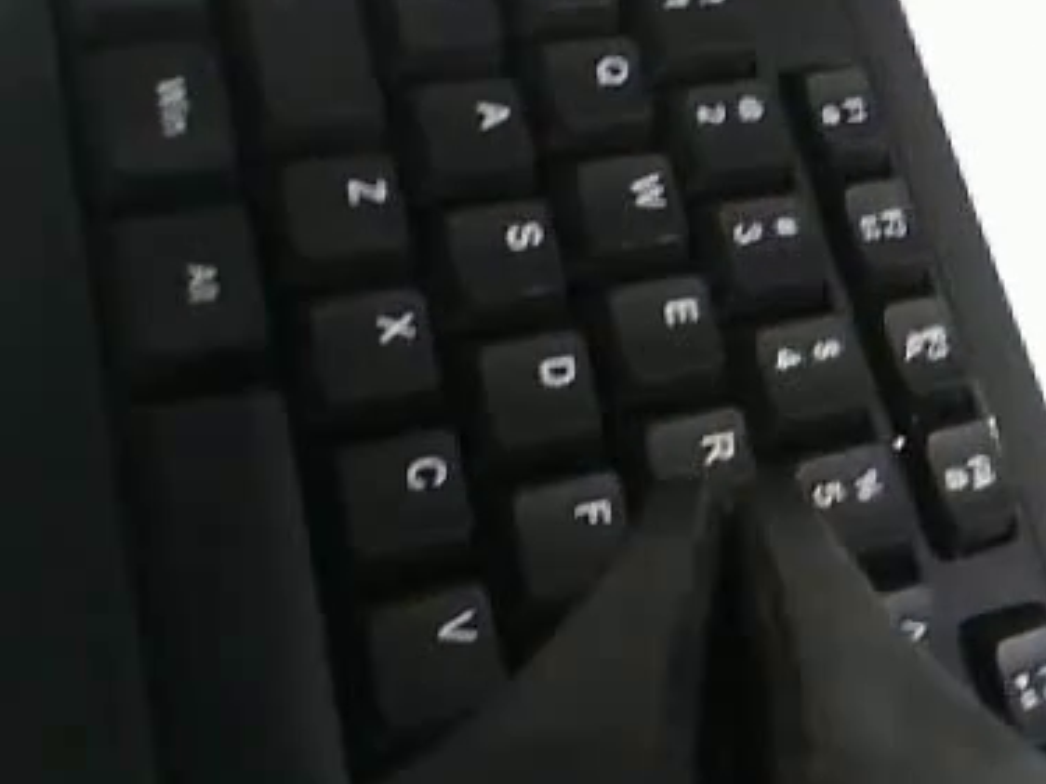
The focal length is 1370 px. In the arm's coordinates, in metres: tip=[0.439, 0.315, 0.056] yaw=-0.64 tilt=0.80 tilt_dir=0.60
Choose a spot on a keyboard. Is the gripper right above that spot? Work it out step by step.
Keyboard: at (380, 213)
Where the gripper would land: (533, 714)
Error right in the picture ~ -0.028 m
Error up in the picture ~ 0.060 m
Picture right, in the arm's axes = (cos(yaw), sin(yaw)) = (cos(-0.64), sin(-0.64)) = (0.802, -0.597)
Picture up, in the arm's axes = (-sin(yaw), cos(yaw)) = (0.597, 0.802)
Move = error right * picture right + error up * picture up = -0.028 * (0.802, -0.597) + 0.060 * (0.597, 0.802) = (0.013, 0.065) m
Target = tip + move = (0.439, 0.315) + (0.013, 0.065) = (0.452, 0.380) m
Length of the move = sqrt(0.013**2 + 0.065**2) = 0.066 m
Lined up (within 0.02 m)? 0.066 >= 0.02, so no
